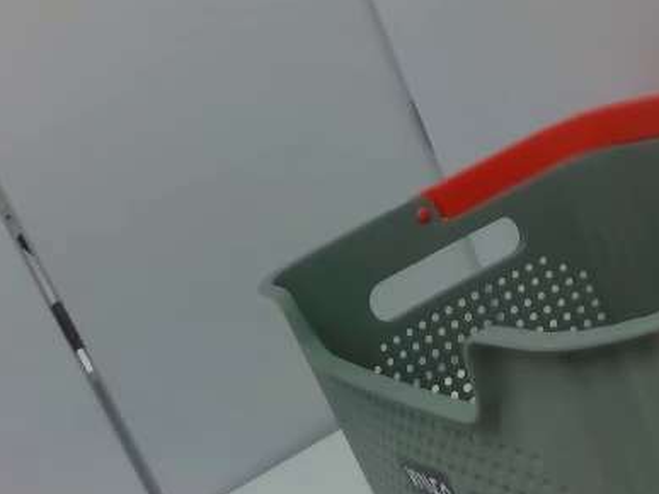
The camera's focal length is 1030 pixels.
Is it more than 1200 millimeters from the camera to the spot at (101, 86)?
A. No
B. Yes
A.
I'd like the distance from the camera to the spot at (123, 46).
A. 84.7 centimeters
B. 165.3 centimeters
A.
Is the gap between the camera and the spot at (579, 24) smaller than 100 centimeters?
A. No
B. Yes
B.
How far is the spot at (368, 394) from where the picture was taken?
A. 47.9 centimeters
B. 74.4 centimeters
A.
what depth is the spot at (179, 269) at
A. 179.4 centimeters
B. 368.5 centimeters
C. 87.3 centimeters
C.
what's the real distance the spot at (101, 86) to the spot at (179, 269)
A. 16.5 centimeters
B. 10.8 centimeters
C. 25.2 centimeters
A.
